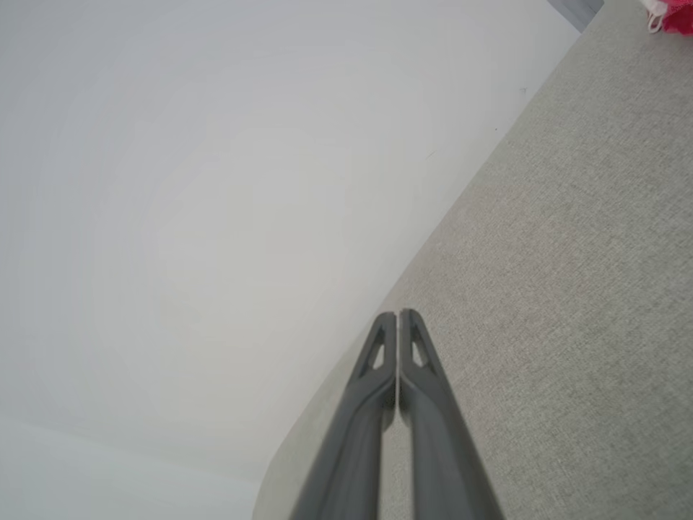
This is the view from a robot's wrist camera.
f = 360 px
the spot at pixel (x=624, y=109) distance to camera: 21.6 cm
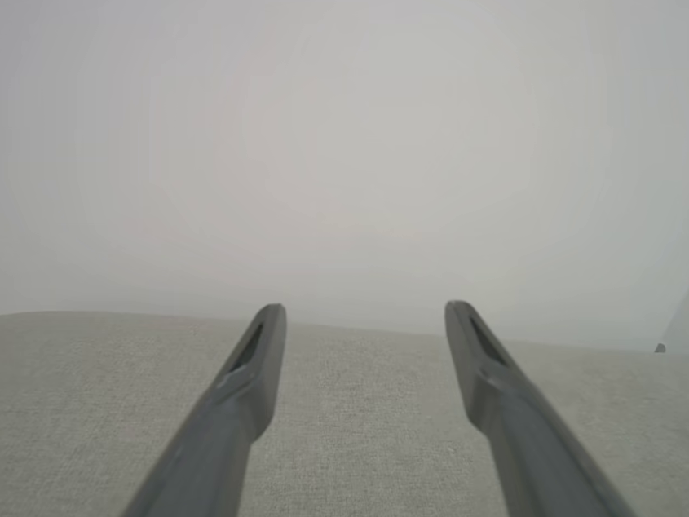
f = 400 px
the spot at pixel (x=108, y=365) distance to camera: 34.9 cm
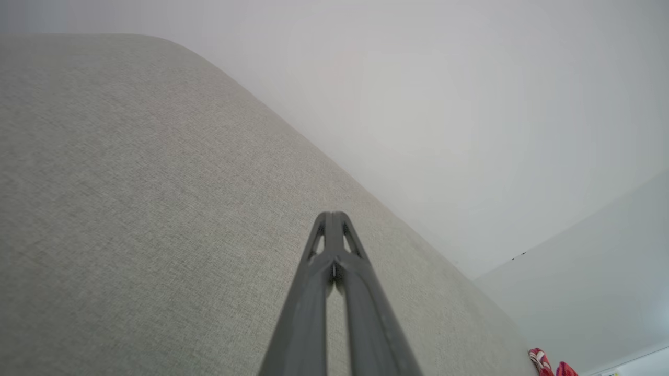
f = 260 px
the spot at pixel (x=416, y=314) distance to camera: 30.9 cm
